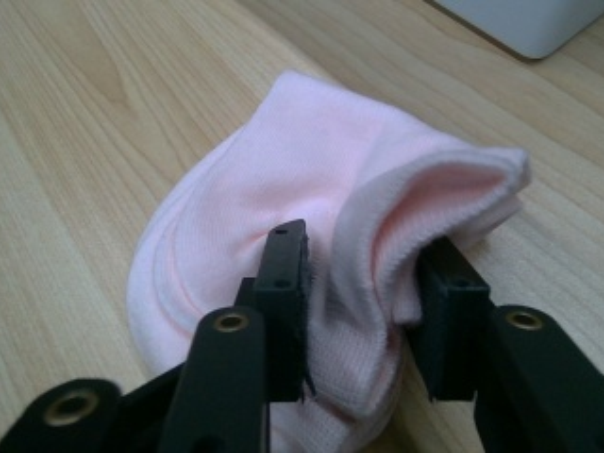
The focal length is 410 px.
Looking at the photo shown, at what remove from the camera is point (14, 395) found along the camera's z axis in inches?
4.53

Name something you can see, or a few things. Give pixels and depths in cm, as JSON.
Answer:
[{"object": "pink sock", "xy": [297, 178], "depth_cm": 9.7}]

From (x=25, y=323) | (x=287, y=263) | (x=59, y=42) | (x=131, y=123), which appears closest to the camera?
(x=287, y=263)

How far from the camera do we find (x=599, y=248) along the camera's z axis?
10.9cm

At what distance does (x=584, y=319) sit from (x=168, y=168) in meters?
0.130

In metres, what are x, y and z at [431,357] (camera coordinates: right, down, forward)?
(0.023, 0.023, 0.072)

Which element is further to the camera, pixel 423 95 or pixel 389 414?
pixel 423 95

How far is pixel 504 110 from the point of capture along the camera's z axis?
0.131 metres

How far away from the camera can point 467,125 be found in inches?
5.14

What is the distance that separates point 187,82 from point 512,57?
0.117 metres

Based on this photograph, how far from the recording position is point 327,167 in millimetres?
97

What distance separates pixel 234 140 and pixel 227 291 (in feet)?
0.142

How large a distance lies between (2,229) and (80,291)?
0.040 metres

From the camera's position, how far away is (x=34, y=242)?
0.135m

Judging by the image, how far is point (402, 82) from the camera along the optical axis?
141 millimetres

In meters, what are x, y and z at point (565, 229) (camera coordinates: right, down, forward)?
(0.074, 0.001, 0.112)

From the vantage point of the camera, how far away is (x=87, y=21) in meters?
0.178

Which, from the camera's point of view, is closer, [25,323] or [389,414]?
[389,414]
